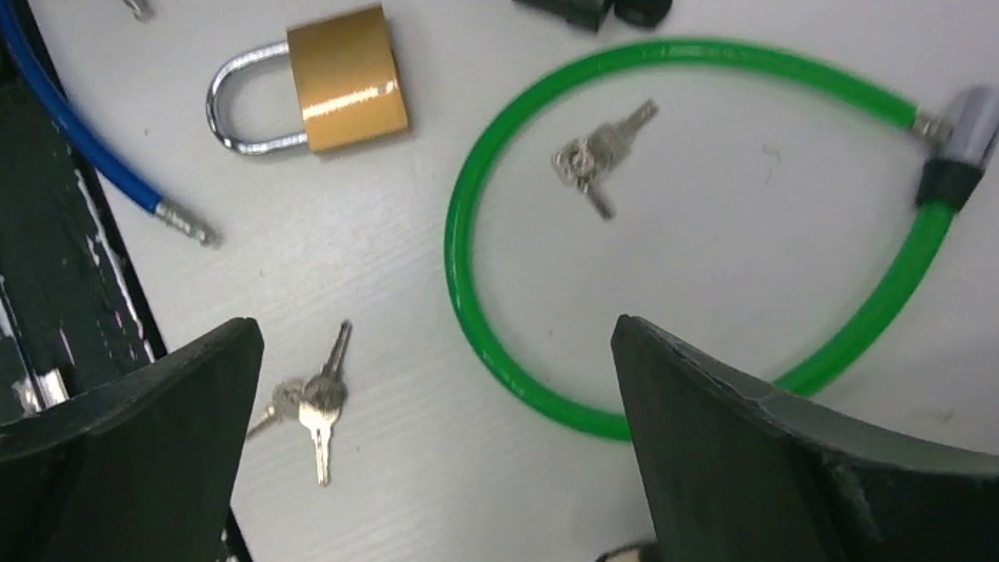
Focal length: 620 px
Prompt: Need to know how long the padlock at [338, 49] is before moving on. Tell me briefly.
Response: Maybe 3.9 inches.

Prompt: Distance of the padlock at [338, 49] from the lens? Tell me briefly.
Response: I'd say 11.9 inches.

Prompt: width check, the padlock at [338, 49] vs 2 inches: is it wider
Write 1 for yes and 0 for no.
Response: 1

